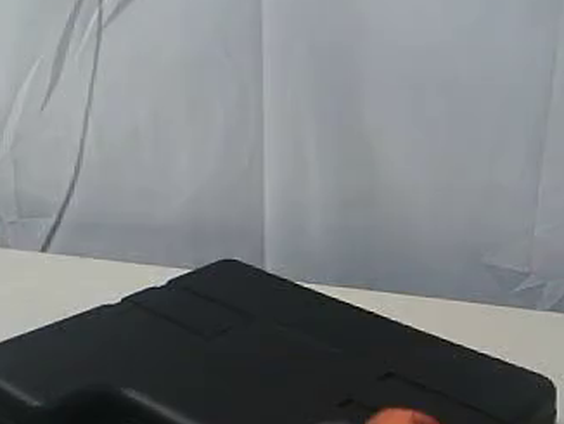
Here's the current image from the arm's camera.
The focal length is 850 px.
Q: Quick one: depth of point [455, 274]? Use centimeters.
A: 74.2 centimetres
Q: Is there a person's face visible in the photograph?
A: No, there is not.
Q: is the black tool case at [251, 397] further away than 70 centimetres from cam
A: nope
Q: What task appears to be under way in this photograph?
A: The camera appears to be positioned close to a dark case-like object, possibly in order to handle it, although the exact task is not clear.
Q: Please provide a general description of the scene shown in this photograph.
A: A dark, flat-topped object with rounded corners and recessed markings rests on a pale surface. Behind it hangs a light grey, creased sheet with a thin dark line along its left side. A small part of an orange object is visible at the bottom edge.
Q: Find the real distance, not the image one, between the black tool case at [251, 397] and point [454, 414]. Use centimeters.
A: 10.2 centimetres
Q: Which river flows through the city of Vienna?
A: The Danube flows through the city of Vienna.
Q: Checking: how far is point [454, 414] from my camera right now? Use centimeters.
A: 41.6 centimetres
